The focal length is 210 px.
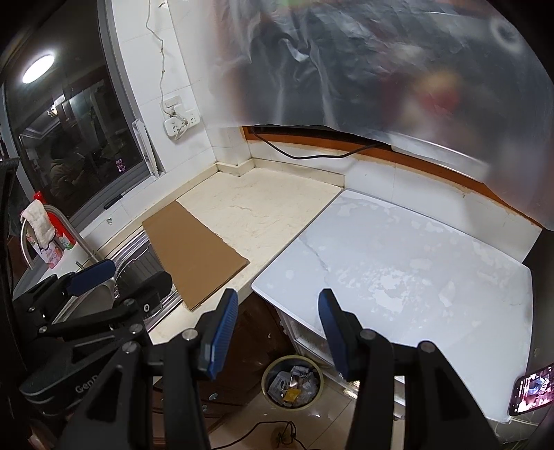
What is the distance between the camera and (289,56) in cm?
34.6

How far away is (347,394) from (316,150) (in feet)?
2.926

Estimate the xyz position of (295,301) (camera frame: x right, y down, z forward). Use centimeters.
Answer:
(3.1, 10.9, 35.6)

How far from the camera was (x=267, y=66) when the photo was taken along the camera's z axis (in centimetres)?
38.9

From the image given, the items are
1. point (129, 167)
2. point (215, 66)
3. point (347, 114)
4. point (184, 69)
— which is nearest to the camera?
point (347, 114)

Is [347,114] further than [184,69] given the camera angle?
No

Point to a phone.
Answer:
(533, 388)

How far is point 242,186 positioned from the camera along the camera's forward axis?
27.27 inches

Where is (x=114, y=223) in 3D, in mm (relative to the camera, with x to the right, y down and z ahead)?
(-585, -53, 597)

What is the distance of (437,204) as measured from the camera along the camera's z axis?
391 millimetres

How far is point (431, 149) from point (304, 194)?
1.179ft

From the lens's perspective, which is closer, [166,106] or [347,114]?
[347,114]

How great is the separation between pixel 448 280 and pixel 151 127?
928mm

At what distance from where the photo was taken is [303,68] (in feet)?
1.161

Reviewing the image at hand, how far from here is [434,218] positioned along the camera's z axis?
0.417 metres

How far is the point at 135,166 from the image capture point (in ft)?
2.202

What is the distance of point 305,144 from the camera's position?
0.564m

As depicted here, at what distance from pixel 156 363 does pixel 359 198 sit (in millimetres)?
556
